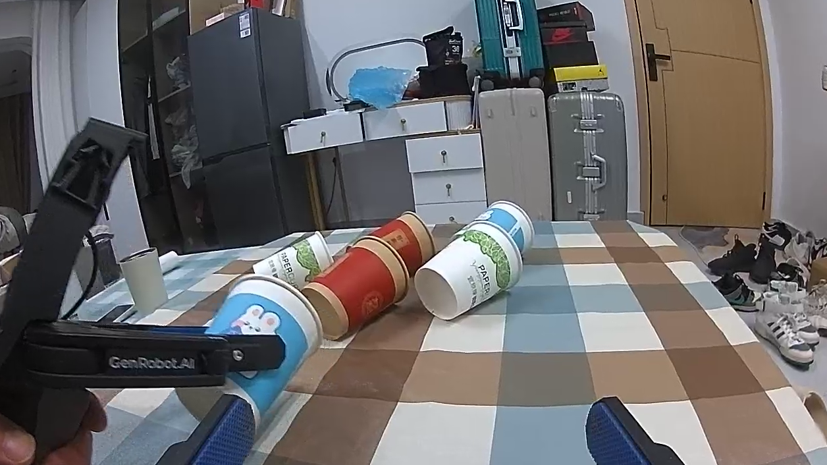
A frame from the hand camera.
Does the blue cup at (261, 305) come after or before the image centre in a right-to-left scan?
(1) after
(2) before
-> 1
Viewing this image upside down (turned, not mirrored), which side of the white-and-green cup at (480, 263) is the blue cup at (261, 305) on, left or right?
(1) right
(2) left
-> 1
